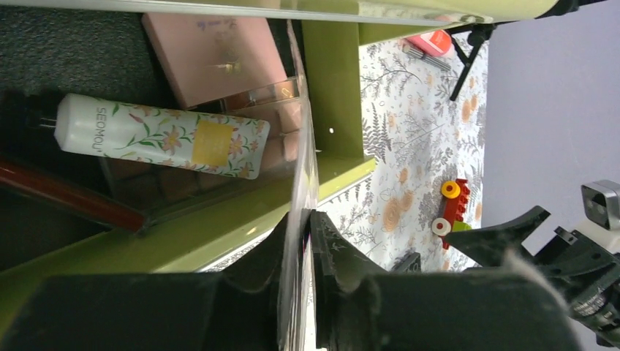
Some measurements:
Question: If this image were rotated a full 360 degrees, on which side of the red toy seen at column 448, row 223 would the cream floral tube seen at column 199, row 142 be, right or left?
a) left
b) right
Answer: a)

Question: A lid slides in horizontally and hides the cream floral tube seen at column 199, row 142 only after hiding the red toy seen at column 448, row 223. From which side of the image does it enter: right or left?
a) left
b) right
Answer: b)

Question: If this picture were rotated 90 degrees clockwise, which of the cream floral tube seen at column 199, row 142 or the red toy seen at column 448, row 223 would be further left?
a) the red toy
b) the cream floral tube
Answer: a)

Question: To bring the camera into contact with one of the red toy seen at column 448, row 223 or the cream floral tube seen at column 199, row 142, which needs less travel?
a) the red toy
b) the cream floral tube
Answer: b)

